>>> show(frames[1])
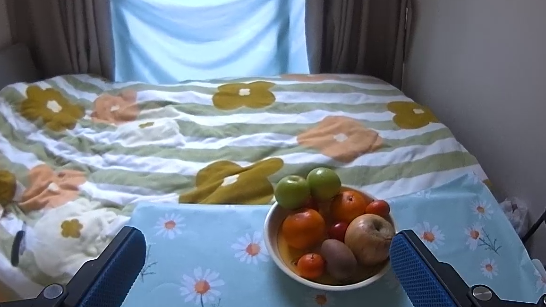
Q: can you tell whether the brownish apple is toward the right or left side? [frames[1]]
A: right
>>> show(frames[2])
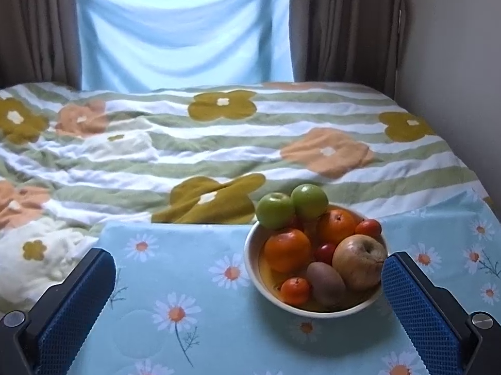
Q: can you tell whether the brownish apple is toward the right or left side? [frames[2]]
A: right
